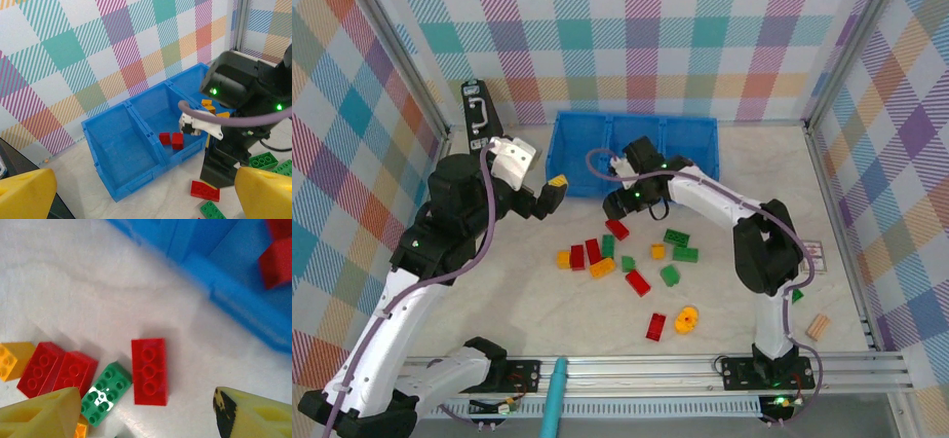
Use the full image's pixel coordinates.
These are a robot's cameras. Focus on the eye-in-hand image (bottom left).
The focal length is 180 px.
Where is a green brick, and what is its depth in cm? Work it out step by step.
Position in the image: (106, 392)
Edge pixels: (85, 417), (124, 368)
Span in the image = √((124 - 85)² + (417 - 368)²) = 63 px
True span ≈ 6.7 cm
Distance = focal length × true span / span in the image = 180 × 6.7 / 63 = 19.1 cm
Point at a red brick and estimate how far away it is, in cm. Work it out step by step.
Position in the image: (149, 371)
Edge pixels: (148, 338), (151, 405)
Span in the image = √((151 - 148)² + (405 - 338)²) = 67 px
True span ≈ 6.4 cm
Distance = focal length × true span / span in the image = 180 × 6.4 / 67 = 17.2 cm
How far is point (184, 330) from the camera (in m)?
0.186
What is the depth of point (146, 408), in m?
0.194
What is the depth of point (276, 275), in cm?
13.8
